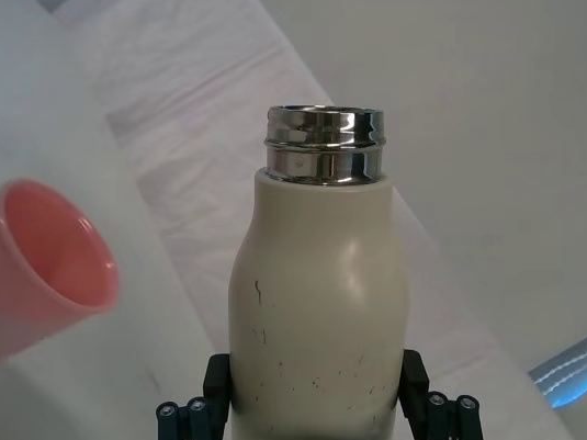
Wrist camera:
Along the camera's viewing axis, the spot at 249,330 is 5.7 inches out.
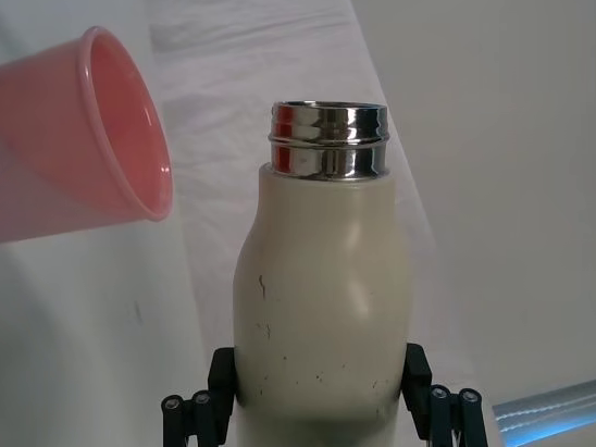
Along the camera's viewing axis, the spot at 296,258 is 5.4 inches out.
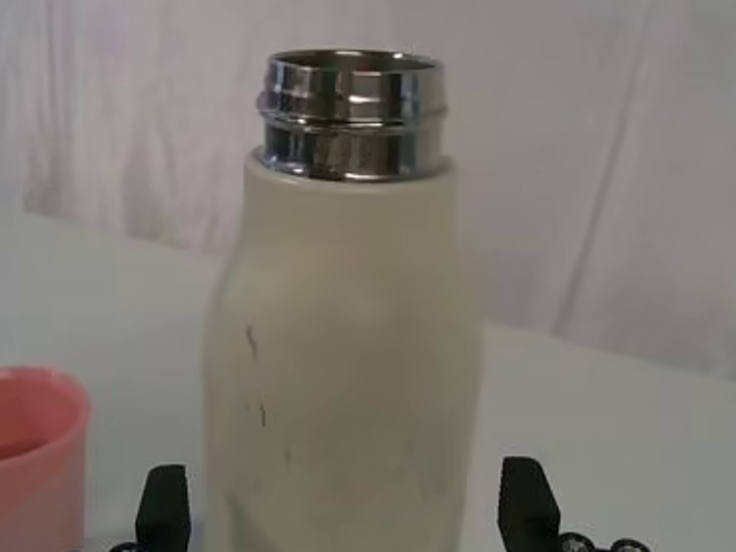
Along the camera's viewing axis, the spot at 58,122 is 30.5 inches out.
